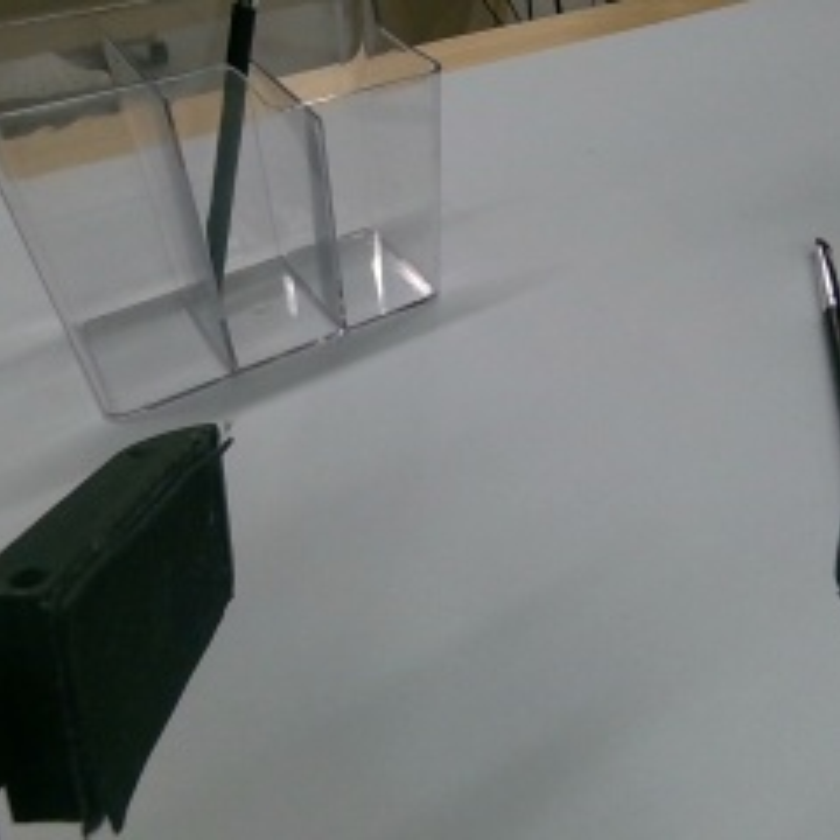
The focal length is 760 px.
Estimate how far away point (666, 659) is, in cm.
18.9
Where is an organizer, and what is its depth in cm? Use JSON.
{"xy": [222, 194], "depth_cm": 21.3}
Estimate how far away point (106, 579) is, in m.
0.069
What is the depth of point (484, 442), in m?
0.240
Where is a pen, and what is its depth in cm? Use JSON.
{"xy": [834, 306], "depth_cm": 28.2}
